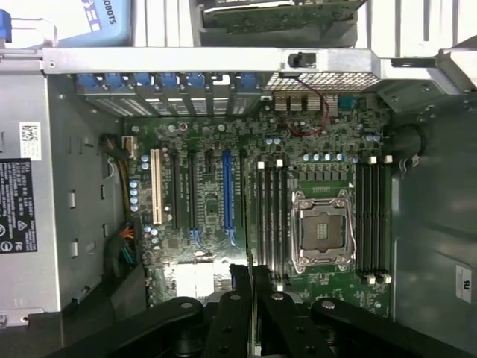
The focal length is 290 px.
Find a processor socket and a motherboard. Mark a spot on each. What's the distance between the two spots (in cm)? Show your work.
Processor socket: pixel (322, 221), depth: about 36.3 cm
Motherboard: pixel (261, 188), depth: about 35.7 cm
Difference across the image: about 8.7 cm
Depth difference = 36.3 - 35.7 = 0.6 cm
Straight-line distance = sqrt(difference across the image^2 + depth difference^2) = sqrt(8.7^2 + 0.6^2) = 8.7 cm
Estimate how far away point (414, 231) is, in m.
0.335
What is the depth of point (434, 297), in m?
0.303
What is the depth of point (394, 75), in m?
0.225
